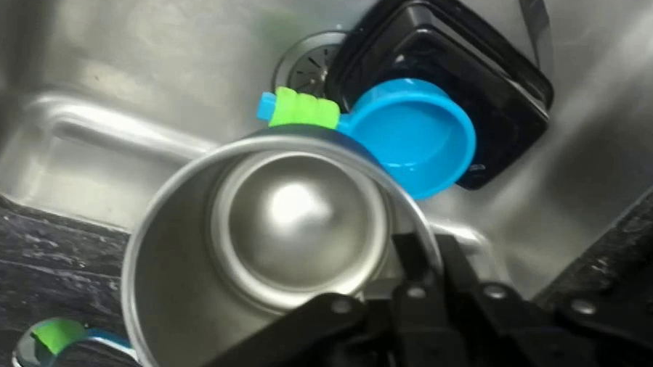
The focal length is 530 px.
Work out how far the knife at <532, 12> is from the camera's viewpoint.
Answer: 0.484 m
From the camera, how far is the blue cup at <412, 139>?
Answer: 0.508 m
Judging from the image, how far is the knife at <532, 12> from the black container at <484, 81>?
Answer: 0.074 m
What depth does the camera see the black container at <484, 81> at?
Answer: 0.484 m
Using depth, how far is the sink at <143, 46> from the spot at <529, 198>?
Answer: 0.442 m
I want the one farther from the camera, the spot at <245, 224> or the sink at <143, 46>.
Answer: the sink at <143, 46>
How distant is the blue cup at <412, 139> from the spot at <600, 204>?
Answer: 0.209 m
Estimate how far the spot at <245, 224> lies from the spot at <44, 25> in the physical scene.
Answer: 0.340 m
